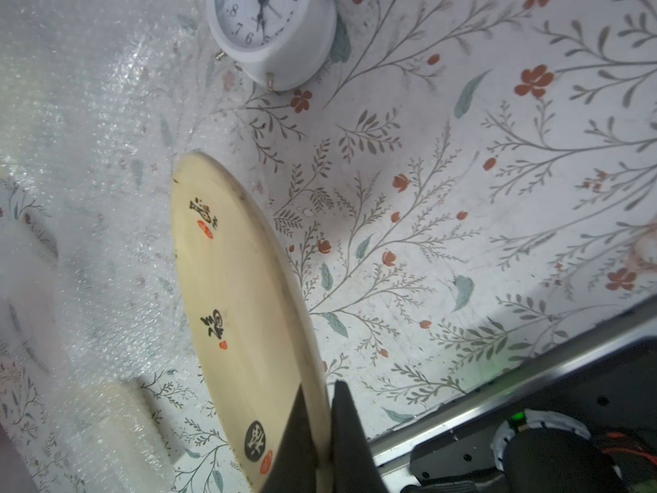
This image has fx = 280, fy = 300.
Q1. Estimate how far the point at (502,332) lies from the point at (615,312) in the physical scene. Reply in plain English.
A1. That's roughly 6.6 cm.

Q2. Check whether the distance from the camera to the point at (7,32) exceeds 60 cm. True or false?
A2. False

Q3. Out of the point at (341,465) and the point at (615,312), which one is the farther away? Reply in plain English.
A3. The point at (615,312), it's more distant.

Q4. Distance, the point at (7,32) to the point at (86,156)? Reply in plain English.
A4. I'd say 17.3 cm.

